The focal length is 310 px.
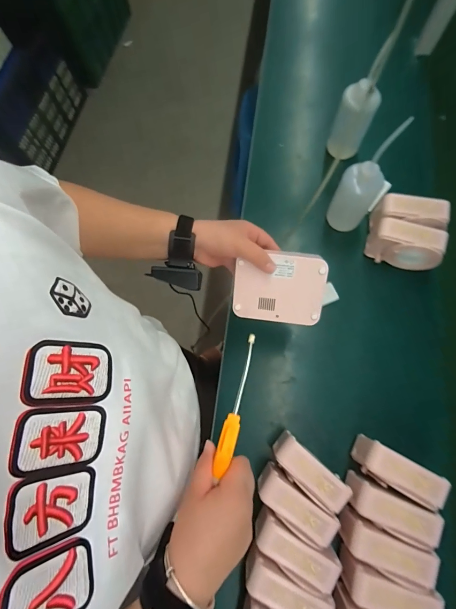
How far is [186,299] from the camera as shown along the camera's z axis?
3.843 feet

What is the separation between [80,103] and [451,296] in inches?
78.41

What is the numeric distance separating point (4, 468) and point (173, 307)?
1012 millimetres

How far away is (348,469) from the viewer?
568 millimetres

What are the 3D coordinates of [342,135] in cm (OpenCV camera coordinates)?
(25.4, -37.2, 68.9)

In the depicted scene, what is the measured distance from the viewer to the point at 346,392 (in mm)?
671

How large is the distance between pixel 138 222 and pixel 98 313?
200 mm

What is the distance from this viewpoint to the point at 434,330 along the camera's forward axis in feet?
2.155

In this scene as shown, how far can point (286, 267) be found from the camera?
43.5 centimetres

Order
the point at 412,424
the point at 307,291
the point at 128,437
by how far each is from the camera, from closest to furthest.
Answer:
the point at 128,437 → the point at 307,291 → the point at 412,424

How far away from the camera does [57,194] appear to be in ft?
1.047

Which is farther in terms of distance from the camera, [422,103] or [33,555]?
[422,103]

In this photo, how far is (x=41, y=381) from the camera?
0.646 ft

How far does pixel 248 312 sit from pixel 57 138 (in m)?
1.674

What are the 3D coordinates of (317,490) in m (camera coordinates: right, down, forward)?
(0.140, 0.290, 0.487)

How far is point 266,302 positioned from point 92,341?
0.280m

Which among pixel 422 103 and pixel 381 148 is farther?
pixel 422 103

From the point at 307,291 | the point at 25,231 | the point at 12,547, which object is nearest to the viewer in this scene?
the point at 12,547

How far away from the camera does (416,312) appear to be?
0.671 meters

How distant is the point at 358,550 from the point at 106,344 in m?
0.500

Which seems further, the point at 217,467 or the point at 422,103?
the point at 422,103

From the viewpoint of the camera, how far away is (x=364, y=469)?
1.840ft

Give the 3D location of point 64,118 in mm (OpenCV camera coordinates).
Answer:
(-866, -985, 1651)
